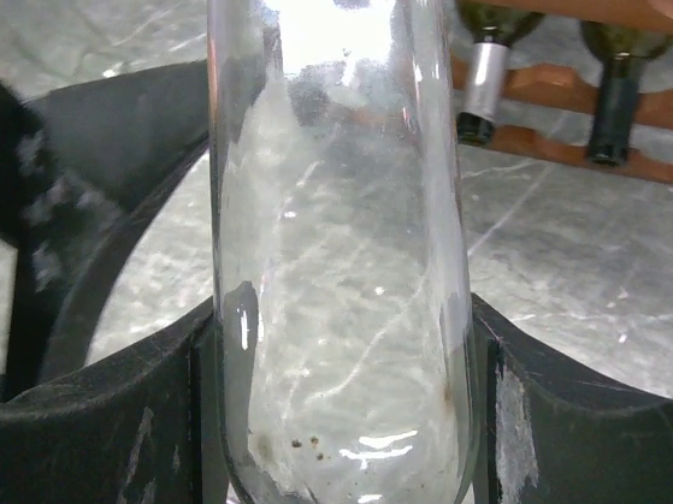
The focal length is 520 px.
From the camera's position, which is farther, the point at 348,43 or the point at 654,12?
the point at 654,12

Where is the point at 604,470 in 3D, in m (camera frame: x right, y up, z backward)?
(0.029, -0.023, -0.054)

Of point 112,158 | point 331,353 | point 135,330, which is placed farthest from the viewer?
point 135,330

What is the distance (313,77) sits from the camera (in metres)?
0.109

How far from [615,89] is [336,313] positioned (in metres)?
0.337

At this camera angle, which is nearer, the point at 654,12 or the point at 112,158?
the point at 112,158

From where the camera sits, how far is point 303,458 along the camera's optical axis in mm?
102

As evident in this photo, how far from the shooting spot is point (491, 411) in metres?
0.108

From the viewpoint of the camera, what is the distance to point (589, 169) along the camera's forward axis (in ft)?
1.608

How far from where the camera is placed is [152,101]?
169 millimetres

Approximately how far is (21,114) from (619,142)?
0.345 m

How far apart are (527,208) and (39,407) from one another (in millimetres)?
482

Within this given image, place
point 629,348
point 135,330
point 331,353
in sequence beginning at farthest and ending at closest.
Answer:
point 135,330, point 629,348, point 331,353

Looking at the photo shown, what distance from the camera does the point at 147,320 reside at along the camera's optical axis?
519 millimetres

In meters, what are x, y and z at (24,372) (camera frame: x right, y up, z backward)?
(-0.084, -0.032, -0.147)

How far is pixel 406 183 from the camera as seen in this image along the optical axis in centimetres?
11.0

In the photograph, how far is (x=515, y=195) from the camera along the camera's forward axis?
1.629 feet

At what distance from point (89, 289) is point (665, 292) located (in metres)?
0.491

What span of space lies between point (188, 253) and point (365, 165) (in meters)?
0.443

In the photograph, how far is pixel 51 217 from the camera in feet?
0.526

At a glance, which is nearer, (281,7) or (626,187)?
(281,7)

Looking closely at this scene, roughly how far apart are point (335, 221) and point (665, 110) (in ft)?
1.149

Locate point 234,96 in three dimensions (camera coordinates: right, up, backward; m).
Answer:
(-0.022, 0.034, -0.114)
